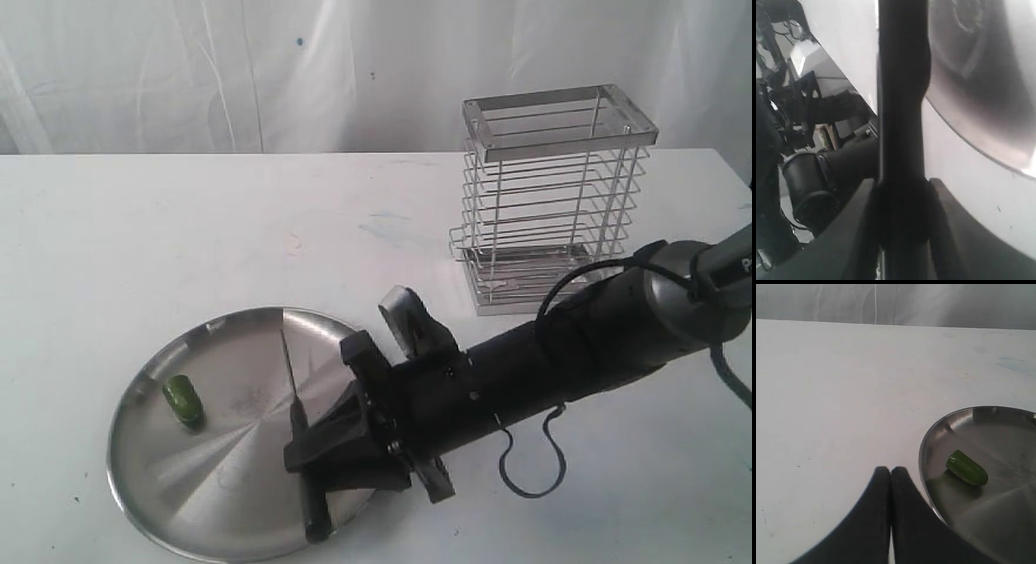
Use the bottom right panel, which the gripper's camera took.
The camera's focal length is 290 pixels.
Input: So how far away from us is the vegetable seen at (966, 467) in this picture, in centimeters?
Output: 31.8 cm, roughly.
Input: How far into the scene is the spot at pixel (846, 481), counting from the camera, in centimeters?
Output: 31.0 cm or so.
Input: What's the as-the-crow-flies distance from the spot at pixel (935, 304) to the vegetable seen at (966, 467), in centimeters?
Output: roughly 52.0 cm
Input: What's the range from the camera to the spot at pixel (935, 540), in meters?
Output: About 0.069 m.
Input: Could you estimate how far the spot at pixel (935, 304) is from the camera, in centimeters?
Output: 70.8 cm from the camera.
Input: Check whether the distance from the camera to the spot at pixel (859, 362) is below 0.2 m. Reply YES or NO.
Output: NO
